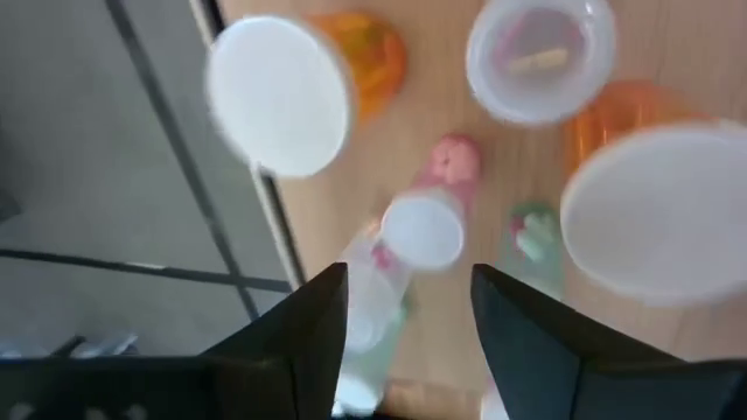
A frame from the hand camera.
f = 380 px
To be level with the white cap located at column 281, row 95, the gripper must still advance 1 cm.
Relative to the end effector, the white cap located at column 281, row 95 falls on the left.
